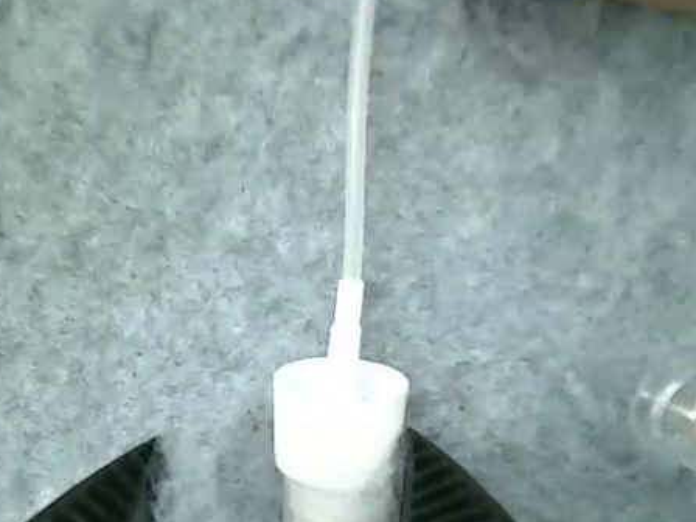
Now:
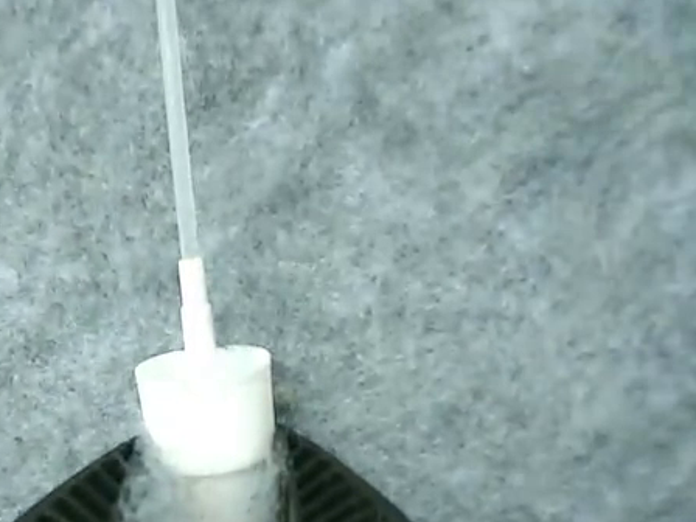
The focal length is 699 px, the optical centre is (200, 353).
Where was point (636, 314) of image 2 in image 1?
out of view
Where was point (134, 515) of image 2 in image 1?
moved
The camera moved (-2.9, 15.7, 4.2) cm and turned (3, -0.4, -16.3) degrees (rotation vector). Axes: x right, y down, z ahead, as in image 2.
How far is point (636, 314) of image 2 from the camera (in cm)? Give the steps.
Match in image 1: out of view, so can't triangulate
Estimated depth ≈ 11.2 cm
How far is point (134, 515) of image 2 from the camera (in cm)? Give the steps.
Match in image 1: it moved, so can't triangulate
Estimated depth ≈ 11.5 cm
